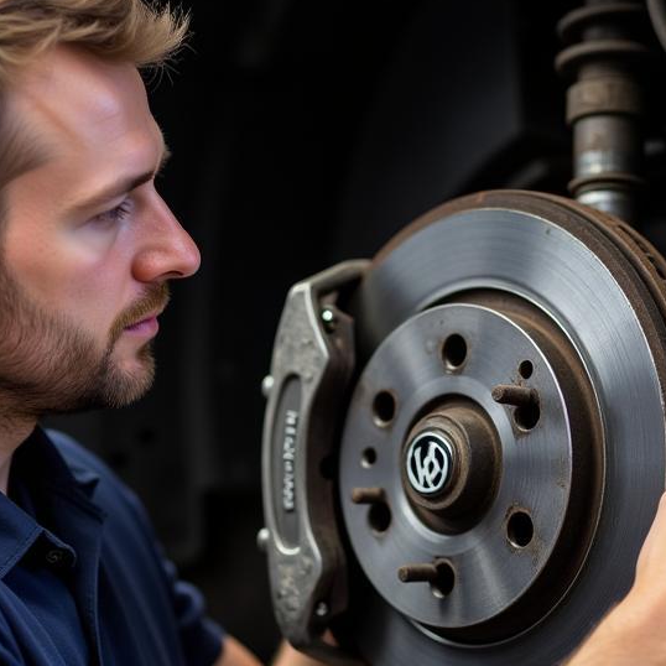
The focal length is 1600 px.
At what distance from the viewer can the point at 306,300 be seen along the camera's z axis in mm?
1042

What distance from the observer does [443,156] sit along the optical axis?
1.23m

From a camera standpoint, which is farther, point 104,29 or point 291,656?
point 291,656

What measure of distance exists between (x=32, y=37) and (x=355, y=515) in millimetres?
354

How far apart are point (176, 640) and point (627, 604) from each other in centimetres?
46

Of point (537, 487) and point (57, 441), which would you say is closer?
point (537, 487)

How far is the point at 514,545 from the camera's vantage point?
0.92 metres

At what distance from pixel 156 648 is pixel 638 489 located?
1.27 ft

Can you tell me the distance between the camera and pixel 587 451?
0.90m

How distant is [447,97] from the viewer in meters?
1.24

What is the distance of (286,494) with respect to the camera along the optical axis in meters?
1.05

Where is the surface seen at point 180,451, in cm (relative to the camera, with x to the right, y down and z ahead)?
(-13, 10, 132)

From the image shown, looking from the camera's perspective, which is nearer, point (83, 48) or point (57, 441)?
point (83, 48)

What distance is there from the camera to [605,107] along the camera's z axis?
1.02 metres

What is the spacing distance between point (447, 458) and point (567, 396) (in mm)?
78

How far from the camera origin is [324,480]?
1046 millimetres

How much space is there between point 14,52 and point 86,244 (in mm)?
117

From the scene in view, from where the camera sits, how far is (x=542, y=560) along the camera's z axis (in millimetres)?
898

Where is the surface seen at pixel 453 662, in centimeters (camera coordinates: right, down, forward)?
(7, 20, 98)

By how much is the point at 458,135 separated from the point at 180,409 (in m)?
0.32

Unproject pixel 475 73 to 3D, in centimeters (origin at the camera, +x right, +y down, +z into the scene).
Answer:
(11, -19, 121)
